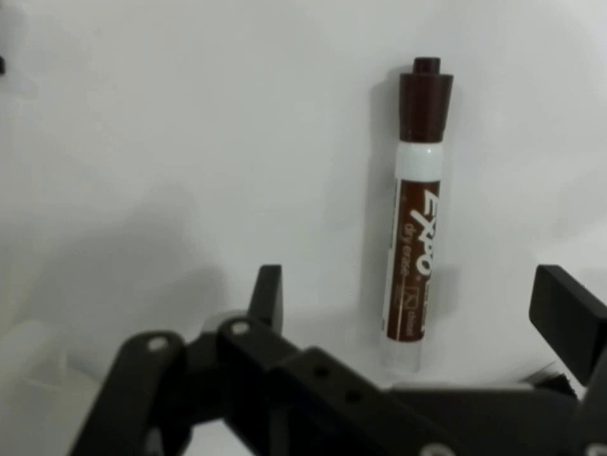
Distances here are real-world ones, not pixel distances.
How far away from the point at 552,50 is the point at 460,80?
0.03 meters

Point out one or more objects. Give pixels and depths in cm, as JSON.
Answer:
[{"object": "white tabletop", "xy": [195, 126], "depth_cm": 17.8}, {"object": "marker", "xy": [416, 247], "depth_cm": 17.2}]

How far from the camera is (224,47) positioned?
170mm

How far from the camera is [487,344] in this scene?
0.20 meters

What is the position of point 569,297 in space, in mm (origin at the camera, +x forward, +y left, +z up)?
(133, -78, -20)

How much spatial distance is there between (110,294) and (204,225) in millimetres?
52

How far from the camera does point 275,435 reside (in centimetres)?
9.7

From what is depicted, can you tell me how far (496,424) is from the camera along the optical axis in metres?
0.09

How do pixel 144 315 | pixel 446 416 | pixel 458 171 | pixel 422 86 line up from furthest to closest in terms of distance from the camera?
pixel 144 315 → pixel 458 171 → pixel 422 86 → pixel 446 416

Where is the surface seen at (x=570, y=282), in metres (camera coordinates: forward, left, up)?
(0.138, -0.081, -0.016)

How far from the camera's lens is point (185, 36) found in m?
0.17

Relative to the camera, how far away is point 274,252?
0.632ft

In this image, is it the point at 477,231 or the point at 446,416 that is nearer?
the point at 446,416

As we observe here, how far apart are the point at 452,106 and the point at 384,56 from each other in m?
0.03

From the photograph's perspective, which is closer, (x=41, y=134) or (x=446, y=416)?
(x=446, y=416)

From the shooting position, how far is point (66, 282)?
199 millimetres

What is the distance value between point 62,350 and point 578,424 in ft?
0.64

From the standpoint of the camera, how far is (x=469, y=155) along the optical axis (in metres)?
0.18
